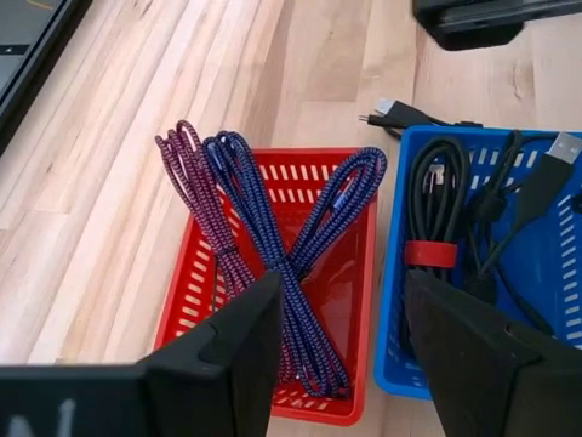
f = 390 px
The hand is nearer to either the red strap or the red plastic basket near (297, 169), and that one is the red strap.
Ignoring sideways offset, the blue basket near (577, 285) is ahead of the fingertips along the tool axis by 9.7 centimetres.
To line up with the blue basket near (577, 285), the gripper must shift right.
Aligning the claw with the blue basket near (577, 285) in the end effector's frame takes 13.8 centimetres right and 5.3 centimetres down.
